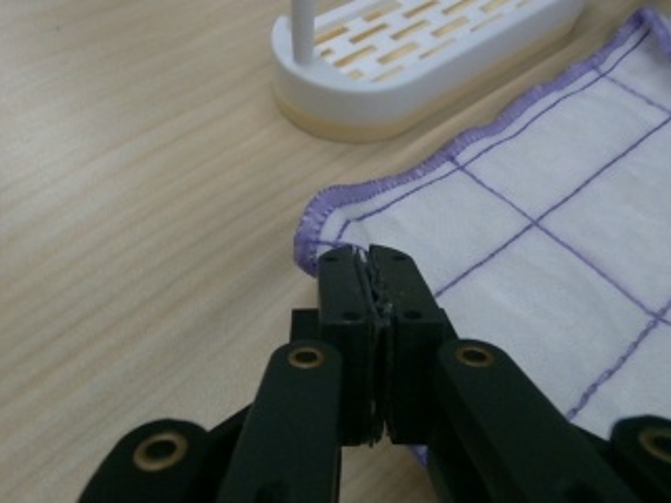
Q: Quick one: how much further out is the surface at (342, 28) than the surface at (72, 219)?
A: ~1.6 inches.
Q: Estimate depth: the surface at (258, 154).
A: ~6.9 inches.
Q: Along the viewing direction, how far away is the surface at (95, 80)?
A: ~7.7 inches.
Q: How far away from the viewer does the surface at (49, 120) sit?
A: ~7.1 inches.
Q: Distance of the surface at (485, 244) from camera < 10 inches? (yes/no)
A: Yes.
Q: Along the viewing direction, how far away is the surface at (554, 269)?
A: ~5.9 inches.
